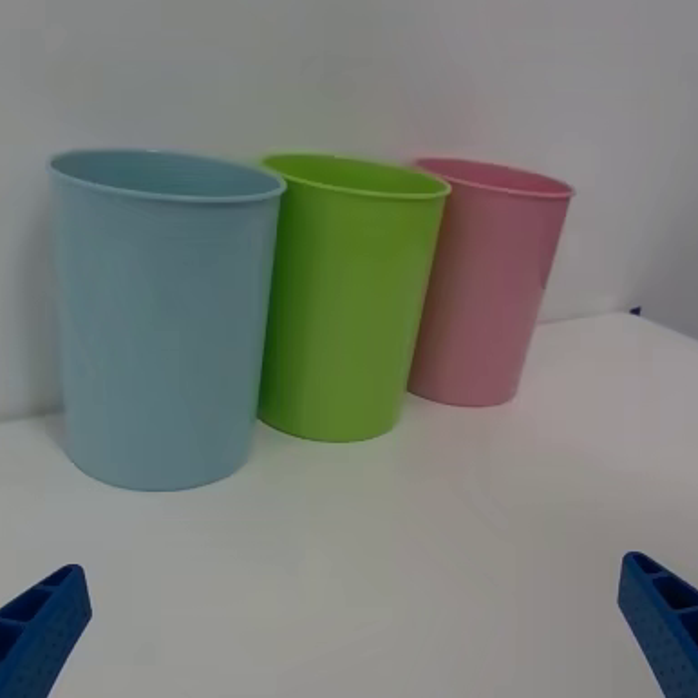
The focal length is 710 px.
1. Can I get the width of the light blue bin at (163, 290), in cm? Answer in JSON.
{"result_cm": 14.4}
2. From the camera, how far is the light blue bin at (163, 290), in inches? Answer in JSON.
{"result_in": 18.4}
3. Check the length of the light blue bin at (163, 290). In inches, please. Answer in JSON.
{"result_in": 10.5}
